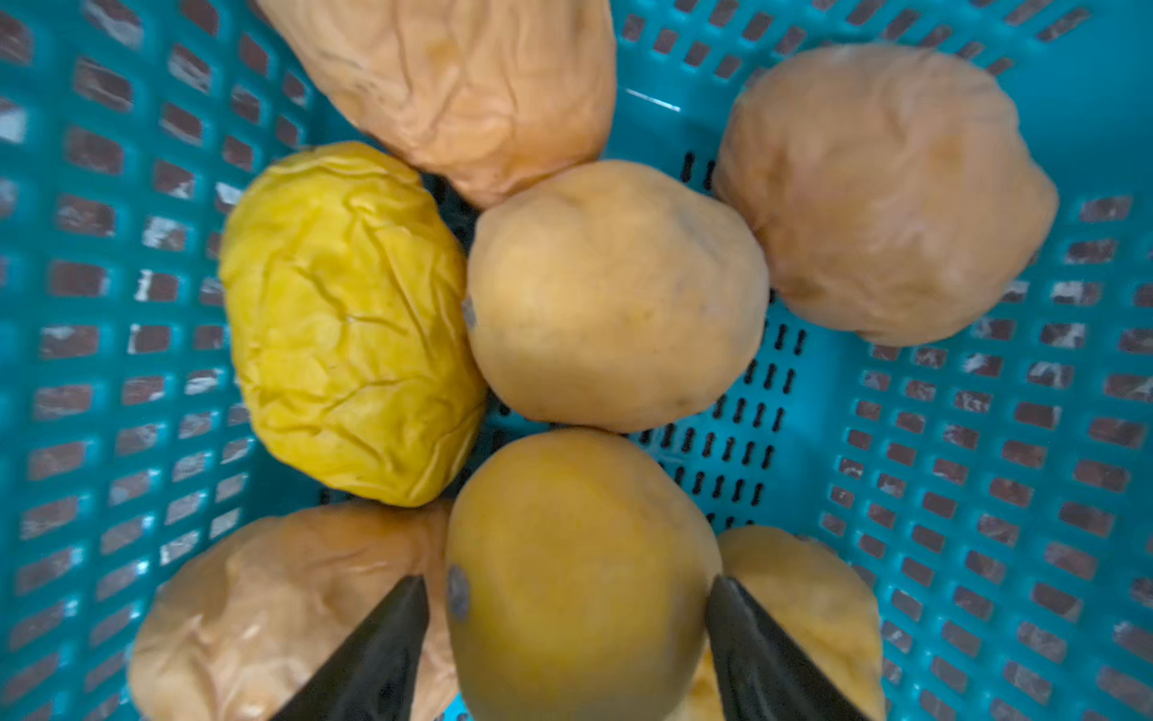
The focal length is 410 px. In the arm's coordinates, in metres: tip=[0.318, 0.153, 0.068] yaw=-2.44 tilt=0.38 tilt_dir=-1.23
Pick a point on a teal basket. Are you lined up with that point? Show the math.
Teal basket: pixel (958, 459)
Where the gripper would land: (565, 594)
Error right in the picture ≈ 0.126 m
Error up in the picture ≈ 0.021 m
Picture right, in the arm's axes = (cos(yaw), sin(yaw)) = (cos(-2.44), sin(-2.44)) = (-0.764, -0.645)
Picture up, in the arm's axes = (-sin(yaw), cos(yaw)) = (0.645, -0.764)
Move = error right × picture right + error up × picture up = 0.126 × (-0.764, -0.645) + 0.021 × (0.645, -0.764) = (-0.083, -0.097) m
Target = tip + move = (0.318, 0.153) + (-0.083, -0.097) = (0.235, 0.056) m
Distance to move = √((-0.083)² + (-0.097)²) = 0.128 m
Lined up (within 0.02 m)? 0.128 ≥ 0.02, so no
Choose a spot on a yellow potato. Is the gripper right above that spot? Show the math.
Yellow potato: pixel (342, 259)
Where the gripper would land: (565, 594)
Error right in the picture ≈ -0.046 m
Error up in the picture ≈ 0.072 m
Picture right, in the arm's axes = (cos(yaw), sin(yaw)) = (cos(-2.44), sin(-2.44)) = (-0.764, -0.645)
Picture up, in the arm's axes = (-sin(yaw), cos(yaw)) = (0.645, -0.764)
Move = error right × picture right + error up × picture up = -0.046 × (-0.764, -0.645) + 0.072 × (0.645, -0.764) = (0.082, -0.025) m
Target = tip + move = (0.318, 0.153) + (0.082, -0.025) = (0.400, 0.128) m
Distance to move = √(0.082² + (-0.025)²) = 0.086 m
Lined up (within 0.02 m)? 0.086 ≥ 0.02, so no
